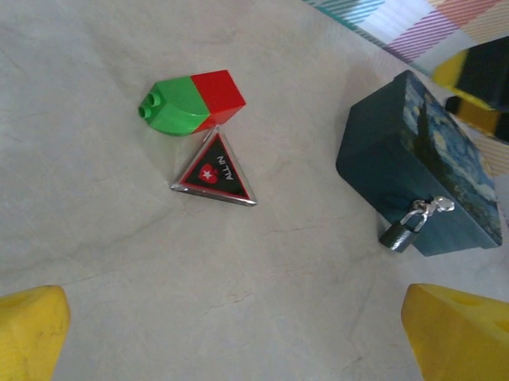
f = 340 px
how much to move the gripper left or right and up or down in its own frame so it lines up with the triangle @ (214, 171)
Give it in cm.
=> left: 1.3 cm, down: 3.0 cm
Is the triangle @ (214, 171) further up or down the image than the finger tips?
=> up
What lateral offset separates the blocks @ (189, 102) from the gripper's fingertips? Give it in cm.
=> left: 2.9 cm
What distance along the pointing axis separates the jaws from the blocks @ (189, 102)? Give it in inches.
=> about 6.1 in
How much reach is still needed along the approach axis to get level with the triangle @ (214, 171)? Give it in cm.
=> about 15.3 cm
